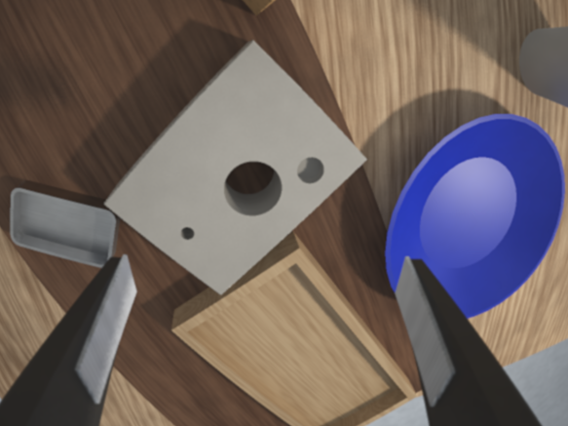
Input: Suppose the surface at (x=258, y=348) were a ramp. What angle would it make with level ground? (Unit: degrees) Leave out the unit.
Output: 0
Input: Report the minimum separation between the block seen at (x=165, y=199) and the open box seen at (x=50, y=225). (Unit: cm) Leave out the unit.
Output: 0.9
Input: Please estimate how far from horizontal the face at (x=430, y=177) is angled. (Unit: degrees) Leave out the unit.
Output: 34
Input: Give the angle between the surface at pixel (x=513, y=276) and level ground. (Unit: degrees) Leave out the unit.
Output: 37
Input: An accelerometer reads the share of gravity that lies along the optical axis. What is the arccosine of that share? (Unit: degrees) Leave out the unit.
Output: 26
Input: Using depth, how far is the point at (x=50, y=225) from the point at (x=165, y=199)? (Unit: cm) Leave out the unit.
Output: 8.6
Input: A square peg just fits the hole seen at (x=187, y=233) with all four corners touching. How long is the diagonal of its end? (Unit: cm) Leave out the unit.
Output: 0.7
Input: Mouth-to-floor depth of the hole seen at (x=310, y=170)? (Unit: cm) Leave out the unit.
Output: 0.7
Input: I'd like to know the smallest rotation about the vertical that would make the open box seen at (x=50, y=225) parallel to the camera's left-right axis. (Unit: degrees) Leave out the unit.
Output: 17
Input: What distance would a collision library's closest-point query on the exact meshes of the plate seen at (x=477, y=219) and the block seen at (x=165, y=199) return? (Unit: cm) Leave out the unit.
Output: 3.0
